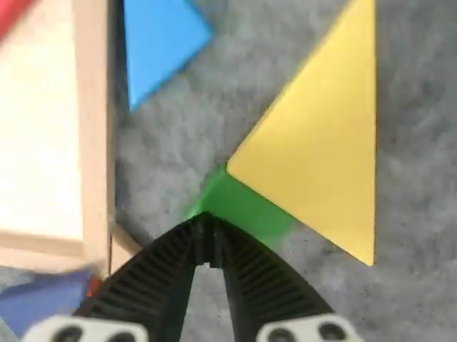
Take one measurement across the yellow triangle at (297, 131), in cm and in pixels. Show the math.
Actual size ≈ 3.9 cm
Endpoints: (250, 131), (375, 132)
Size in pixels = √((375 − 250)² + (132 − 131)²) = 125 px
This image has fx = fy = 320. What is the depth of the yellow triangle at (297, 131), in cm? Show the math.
Distance = focal length × actual size ÷ size in pixels = 320 × 3.9 ÷ 125 = 10.0 cm
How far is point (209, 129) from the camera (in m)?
0.111
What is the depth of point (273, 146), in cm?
10.6
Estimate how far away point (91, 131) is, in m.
0.103
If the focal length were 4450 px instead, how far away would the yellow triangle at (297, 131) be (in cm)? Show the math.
Distance = focal length × actual size ÷ size in pixels = 4450 × 3.9 ÷ 125 = 138.8 cm
